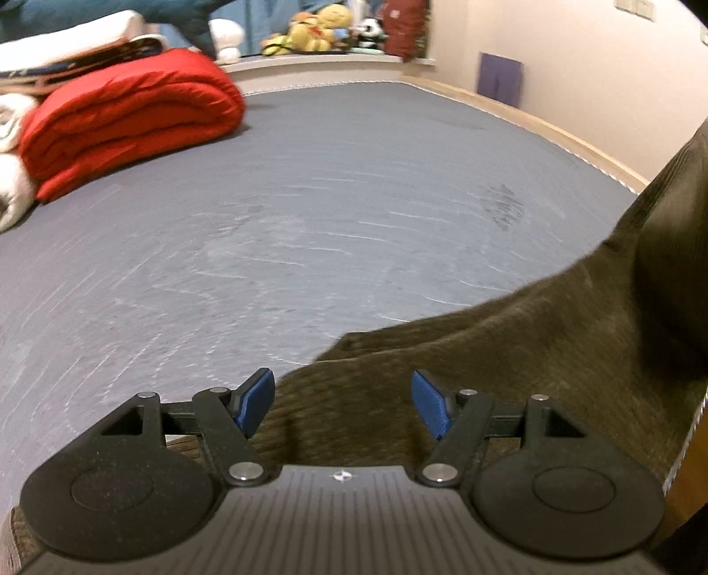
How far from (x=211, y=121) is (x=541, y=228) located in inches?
27.40

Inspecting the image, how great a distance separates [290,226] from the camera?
1.333 feet

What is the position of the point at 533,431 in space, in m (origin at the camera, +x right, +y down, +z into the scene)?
(0.049, 0.034, 0.071)

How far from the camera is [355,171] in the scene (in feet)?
1.737

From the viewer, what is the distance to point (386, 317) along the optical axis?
304 mm

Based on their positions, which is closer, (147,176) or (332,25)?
(147,176)

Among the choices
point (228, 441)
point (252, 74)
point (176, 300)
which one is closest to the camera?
point (228, 441)

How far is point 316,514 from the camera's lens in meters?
0.050

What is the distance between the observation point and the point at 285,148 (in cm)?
61.3

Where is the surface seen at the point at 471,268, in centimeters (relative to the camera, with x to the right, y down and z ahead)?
(14.3, -3.5, 35.5)

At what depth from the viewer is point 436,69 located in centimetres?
126.2

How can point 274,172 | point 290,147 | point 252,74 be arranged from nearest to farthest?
point 274,172 < point 290,147 < point 252,74

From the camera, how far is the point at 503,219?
0.439m

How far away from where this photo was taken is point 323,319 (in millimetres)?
300

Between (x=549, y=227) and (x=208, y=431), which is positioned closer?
(x=208, y=431)

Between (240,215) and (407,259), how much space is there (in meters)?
0.233

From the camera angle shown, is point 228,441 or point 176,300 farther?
point 176,300

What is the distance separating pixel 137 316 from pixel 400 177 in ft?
1.437

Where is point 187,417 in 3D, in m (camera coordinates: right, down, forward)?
(-0.047, 0.036, 0.087)

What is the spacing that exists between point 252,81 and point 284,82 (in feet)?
0.426

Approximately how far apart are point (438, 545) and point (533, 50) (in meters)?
1.617

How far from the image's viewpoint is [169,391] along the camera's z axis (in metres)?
0.239

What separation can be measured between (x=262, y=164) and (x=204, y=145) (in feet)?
0.776
